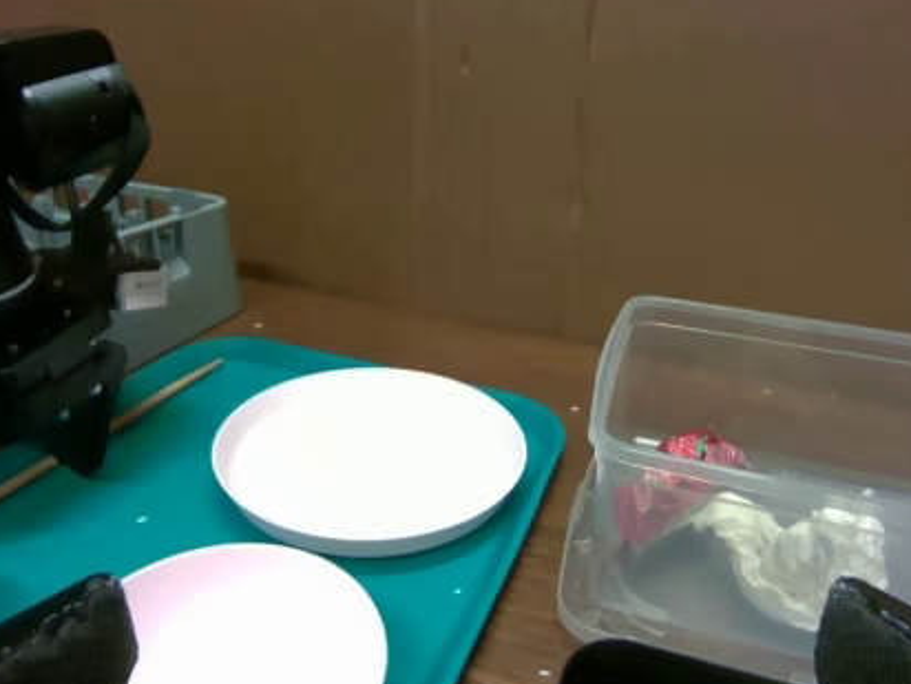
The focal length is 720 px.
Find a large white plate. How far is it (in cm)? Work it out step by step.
Position in the image: (368, 454)
Opposite edges: (213, 461), (525, 461)
Apparent size = 525 - 213 = 312 px
True size ≈ 18.0 cm
Distance from the camera = focal length × true size / apparent size = 720 × 18.0 / 312 = 41.5 cm
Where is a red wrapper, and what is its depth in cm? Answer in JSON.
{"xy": [662, 499], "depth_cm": 30.1}
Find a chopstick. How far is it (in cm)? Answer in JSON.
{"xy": [3, 490], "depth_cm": 40.0}
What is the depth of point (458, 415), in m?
0.47
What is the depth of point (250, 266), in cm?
74.2
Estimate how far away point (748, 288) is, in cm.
57.4
